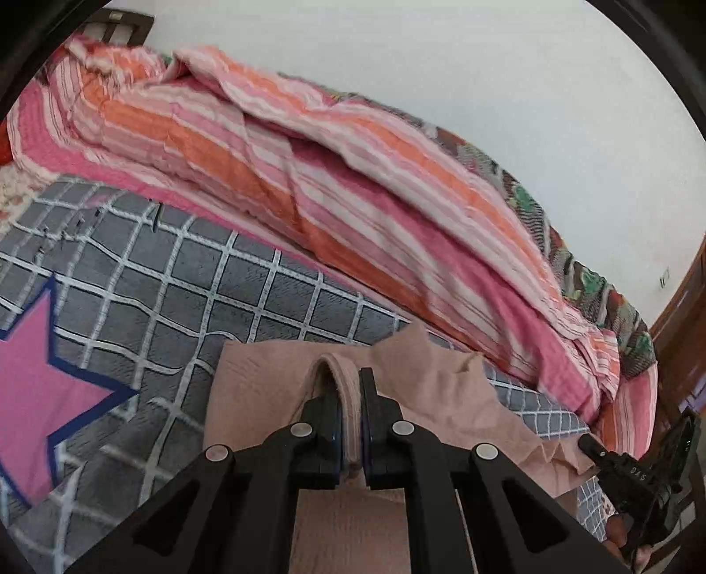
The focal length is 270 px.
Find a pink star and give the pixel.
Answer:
(35,380)

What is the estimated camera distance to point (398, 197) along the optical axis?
0.266 m

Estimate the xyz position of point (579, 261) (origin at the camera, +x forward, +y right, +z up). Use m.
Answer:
(0.473, 0.555, 0.110)

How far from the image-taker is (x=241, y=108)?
0.222 metres

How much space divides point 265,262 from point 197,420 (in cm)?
13.6

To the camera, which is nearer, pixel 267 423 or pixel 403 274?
pixel 267 423

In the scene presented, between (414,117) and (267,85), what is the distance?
0.233m

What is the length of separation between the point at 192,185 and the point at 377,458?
328 millimetres

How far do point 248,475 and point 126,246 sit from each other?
203mm

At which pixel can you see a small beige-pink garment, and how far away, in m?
(260, 389), 0.154 m

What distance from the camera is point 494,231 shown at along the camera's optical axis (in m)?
0.291

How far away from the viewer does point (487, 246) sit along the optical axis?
284 mm

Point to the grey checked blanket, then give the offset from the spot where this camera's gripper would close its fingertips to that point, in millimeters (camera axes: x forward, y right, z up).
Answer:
[185, 283], offset (58, -130, 54)

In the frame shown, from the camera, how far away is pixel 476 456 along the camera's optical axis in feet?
0.208

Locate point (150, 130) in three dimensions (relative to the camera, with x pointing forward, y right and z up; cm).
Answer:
(21.5, -24.9, 22.1)

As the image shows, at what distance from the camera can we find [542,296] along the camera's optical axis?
1.040ft

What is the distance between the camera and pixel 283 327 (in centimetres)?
22.4

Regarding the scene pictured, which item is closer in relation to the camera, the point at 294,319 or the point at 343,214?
the point at 294,319

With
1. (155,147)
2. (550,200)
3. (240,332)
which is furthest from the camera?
(550,200)

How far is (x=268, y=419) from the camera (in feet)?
0.464
